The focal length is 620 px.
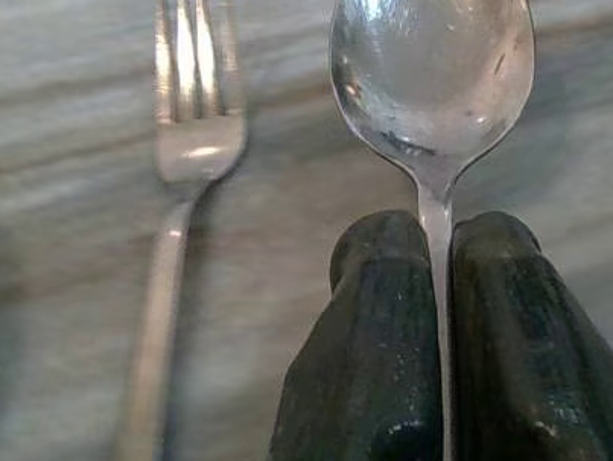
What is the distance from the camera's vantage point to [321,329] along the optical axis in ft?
0.249

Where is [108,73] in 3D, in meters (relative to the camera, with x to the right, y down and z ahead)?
(-0.058, -0.047, 0.189)

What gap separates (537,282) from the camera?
73 mm

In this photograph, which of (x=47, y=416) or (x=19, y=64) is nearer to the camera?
(x=47, y=416)

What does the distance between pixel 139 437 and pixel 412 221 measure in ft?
0.186

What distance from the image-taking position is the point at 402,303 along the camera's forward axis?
2.82 inches

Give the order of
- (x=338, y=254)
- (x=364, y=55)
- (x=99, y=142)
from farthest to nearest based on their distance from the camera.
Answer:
1. (x=99, y=142)
2. (x=364, y=55)
3. (x=338, y=254)

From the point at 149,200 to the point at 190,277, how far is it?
0.091ft

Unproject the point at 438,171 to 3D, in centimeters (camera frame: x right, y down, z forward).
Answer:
(2.6, -1.2, 11.6)

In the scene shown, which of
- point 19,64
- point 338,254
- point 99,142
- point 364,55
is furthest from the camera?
point 19,64

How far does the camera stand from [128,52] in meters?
0.196

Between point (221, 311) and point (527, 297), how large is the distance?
0.215 feet

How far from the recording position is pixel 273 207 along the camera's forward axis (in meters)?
0.136

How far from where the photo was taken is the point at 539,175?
0.126 m

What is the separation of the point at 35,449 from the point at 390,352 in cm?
7.3

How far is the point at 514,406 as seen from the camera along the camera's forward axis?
0.060 metres

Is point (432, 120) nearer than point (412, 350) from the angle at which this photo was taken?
No

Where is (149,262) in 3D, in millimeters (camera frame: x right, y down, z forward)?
(-32, 6, 132)

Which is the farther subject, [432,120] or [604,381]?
[432,120]

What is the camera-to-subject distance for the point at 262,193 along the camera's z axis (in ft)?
0.457

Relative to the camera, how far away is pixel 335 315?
0.075 m

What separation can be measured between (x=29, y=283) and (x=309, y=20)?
110 millimetres
